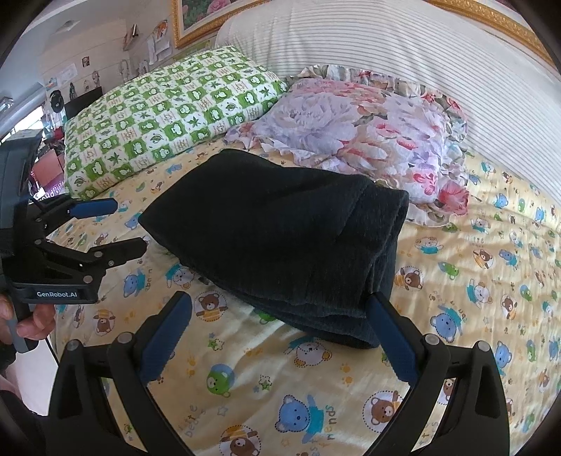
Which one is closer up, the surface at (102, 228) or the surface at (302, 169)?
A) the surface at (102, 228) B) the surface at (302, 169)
B

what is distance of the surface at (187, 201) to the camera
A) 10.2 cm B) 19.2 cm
B

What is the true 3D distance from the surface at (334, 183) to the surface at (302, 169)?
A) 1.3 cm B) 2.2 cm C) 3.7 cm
C

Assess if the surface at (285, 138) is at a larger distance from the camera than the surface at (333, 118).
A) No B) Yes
B

